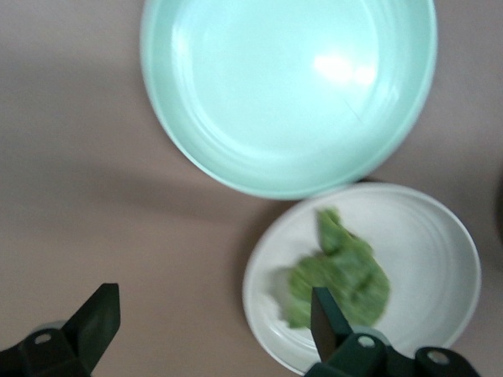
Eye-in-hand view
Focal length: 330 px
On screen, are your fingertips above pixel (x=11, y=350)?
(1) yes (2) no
(1)
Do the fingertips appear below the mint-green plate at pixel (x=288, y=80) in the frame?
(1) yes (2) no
(1)
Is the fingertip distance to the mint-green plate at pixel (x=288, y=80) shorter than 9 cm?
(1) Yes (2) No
(2)
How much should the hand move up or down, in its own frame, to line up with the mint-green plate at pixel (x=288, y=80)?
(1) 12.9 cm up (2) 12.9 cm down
(1)
